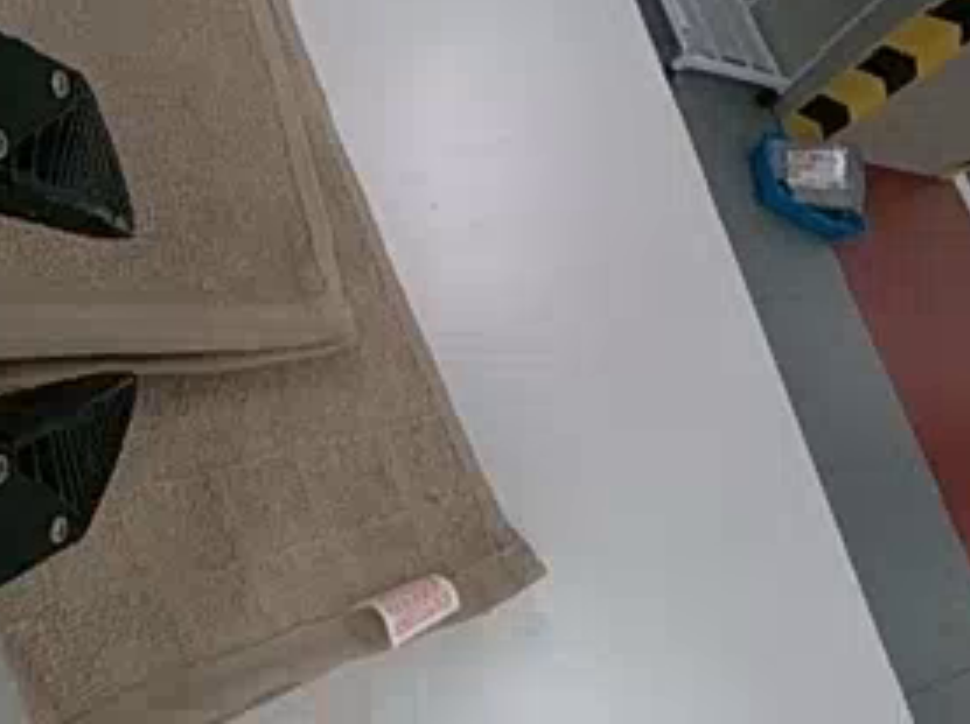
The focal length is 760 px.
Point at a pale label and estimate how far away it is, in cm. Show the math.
Position in the image: (414, 606)
Edge pixels: (384, 623), (451, 585)
Size in the image = sqrt((451 - 384)**2 + (623 - 585)**2) = 77 px
Physical size ~ 2.4 cm
Depth = focal length * physical size / size in the image = 760 * 2.4 / 77 = 23.7 cm
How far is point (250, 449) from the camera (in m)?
0.258
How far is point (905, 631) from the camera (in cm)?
151.2
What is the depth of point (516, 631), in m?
0.272
